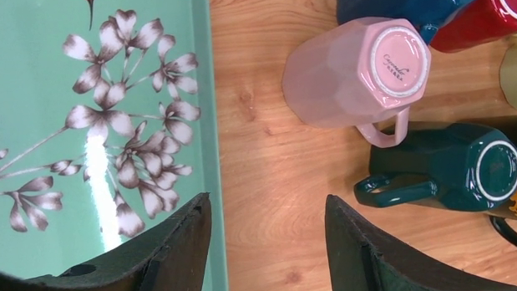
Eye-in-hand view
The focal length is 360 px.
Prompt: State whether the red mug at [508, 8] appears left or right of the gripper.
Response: To bring the tool in line with the red mug at [508, 8], nudge it right.

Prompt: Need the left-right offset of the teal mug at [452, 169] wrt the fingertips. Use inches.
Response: The left/right displacement of the teal mug at [452, 169] relative to the tool tip is 5.6 inches to the right.

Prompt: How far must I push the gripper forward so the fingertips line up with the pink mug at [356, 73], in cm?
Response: Along where the gripper points, the separation between its tips and the pink mug at [356, 73] is 11.3 centimeters.

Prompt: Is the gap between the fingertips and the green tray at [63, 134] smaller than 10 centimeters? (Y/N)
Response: N.

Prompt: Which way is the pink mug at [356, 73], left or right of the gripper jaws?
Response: Relative to my fingers, the pink mug at [356, 73] is on my right.

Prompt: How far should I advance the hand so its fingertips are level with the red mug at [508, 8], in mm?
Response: Depth-wise, along the approach, the red mug at [508, 8] lies in front of the fingers by 213 millimeters.

